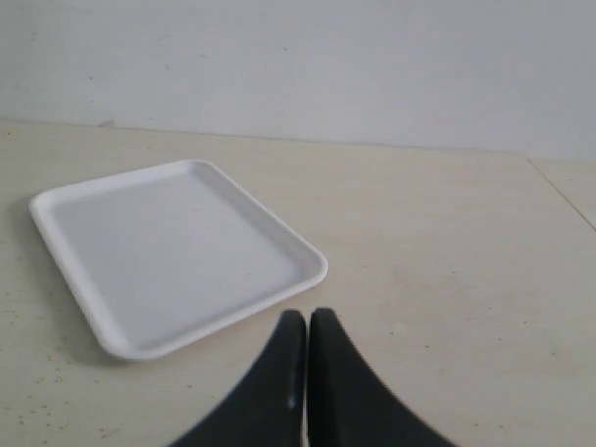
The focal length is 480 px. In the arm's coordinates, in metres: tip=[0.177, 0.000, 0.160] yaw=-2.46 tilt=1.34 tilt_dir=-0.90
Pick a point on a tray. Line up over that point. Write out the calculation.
Tray: at (177, 251)
Where the gripper would land: below the image
Gap right in the image: about -0.110 m
Gap up in the image: about 0.272 m
Image right, in the arm's axes = (cos(yaw), sin(yaw)) = (cos(-2.46), sin(-2.46)) = (-0.777, -0.630)
Image up, in the arm's axes = (-sin(yaw), cos(yaw)) = (0.630, -0.777)
Move = gap right * image right + gap up * image up = -0.110 * (-0.777, -0.630) + 0.272 * (0.630, -0.777) = (0.257, -0.142) m
Target = tip + move = (0.177, 0.000) + (0.257, -0.142) = (0.434, -0.142) m
Length of the move = sqrt(0.257^2 + (-0.142)^2) = 0.294 m
Lined up to begin with (within 0.02 m)? 0.294 >= 0.02, so no
